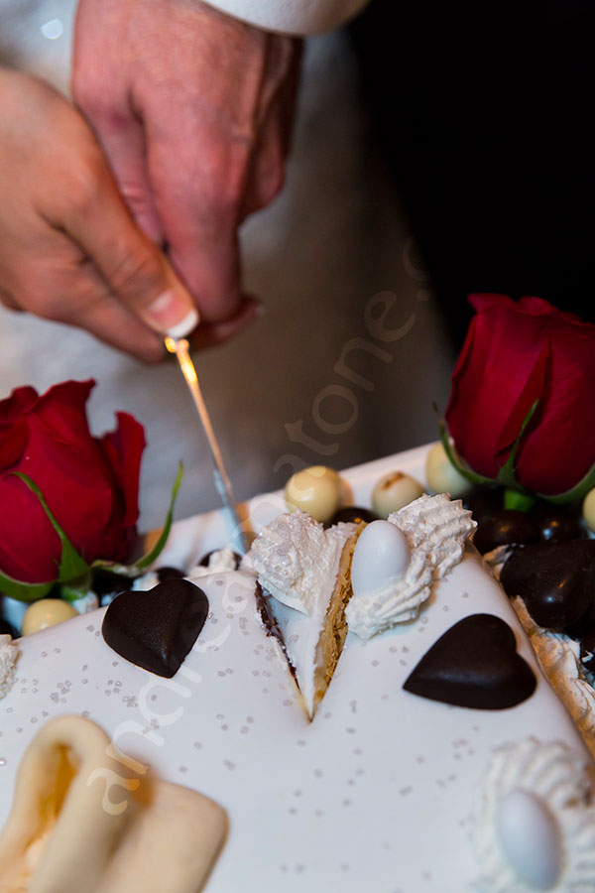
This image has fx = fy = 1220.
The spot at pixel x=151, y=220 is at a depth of 52.1 cm.
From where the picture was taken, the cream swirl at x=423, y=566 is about 35.4 cm away.
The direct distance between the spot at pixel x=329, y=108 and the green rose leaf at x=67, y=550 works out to 25.3 cm.
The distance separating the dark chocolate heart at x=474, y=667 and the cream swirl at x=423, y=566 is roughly 3.6 cm.
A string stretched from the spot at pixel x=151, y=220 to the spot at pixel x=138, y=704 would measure 23.8 cm.
